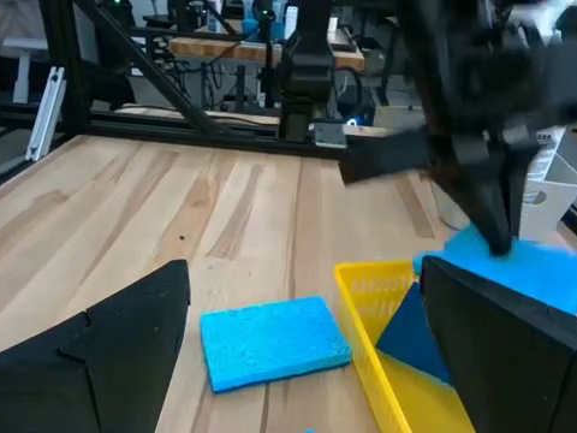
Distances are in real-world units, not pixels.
- For the log: distance between point (206, 106) and point (189, 401)? Round it.
- 163 cm.
- Which is nearer in depth, point (499, 92) or point (206, 106)?
- Point (499, 92).
- From the camera, how far is point (189, 401)? Round it.
- 26 cm.
